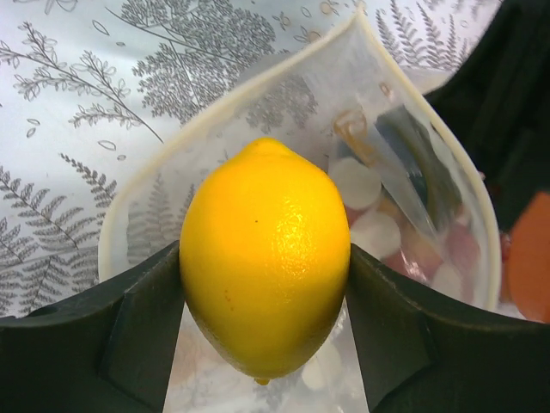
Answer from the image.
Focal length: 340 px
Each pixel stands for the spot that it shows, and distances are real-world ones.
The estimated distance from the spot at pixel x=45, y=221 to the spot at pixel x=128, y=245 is 4.2 centimetres.
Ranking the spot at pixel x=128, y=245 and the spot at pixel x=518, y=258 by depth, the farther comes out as the spot at pixel x=518, y=258.
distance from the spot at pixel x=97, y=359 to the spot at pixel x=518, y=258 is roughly 38.2 centimetres
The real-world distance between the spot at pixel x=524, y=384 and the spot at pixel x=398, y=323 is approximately 3.8 centimetres.
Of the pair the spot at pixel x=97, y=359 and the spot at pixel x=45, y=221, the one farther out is the spot at pixel x=45, y=221.
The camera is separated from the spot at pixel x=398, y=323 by 8.6 centimetres.
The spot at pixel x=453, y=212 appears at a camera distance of 14.7 centimetres.
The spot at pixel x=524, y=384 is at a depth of 4.8 centimetres.
